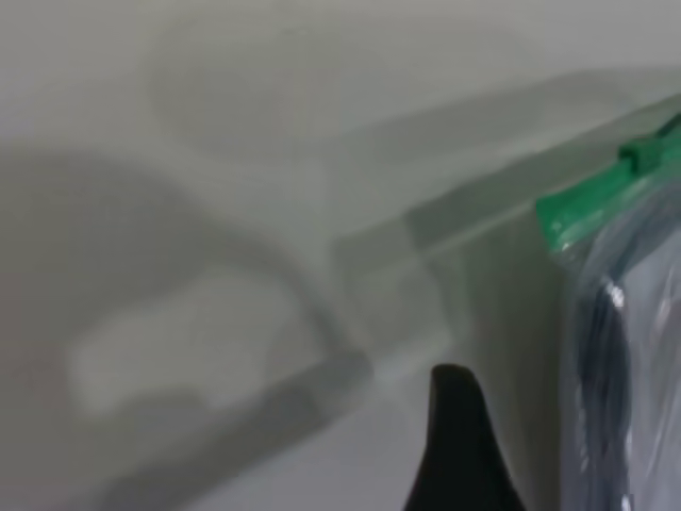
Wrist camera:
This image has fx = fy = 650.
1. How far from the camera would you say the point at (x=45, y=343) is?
About 112 mm.
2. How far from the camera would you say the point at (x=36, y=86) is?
About 114 mm.
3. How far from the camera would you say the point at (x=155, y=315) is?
About 123 mm.
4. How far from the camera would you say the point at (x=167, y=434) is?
About 123 mm.
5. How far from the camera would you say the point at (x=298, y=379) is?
About 139 mm.
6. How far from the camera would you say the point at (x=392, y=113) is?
About 158 mm.
